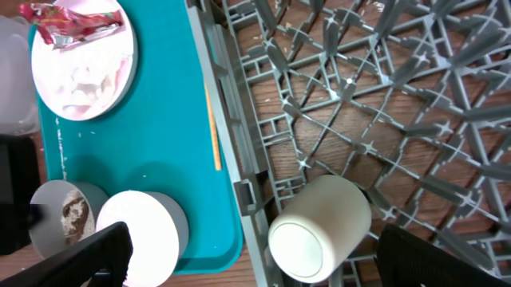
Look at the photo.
Operator: Direction check: does moving the white paper scrap located at (84, 80) to the cup located at (320, 227) mean going left or right in the image?
Robot: Right
Operator: If the white paper scrap located at (84, 80) stays put, does the cup located at (320, 227) need a nudge closer to the camera or farther from the camera to meet it?
Robot: Farther
Operator: To head to the cup located at (320, 227), should the white paper scrap located at (84, 80) move down or up in the image?
Robot: Down
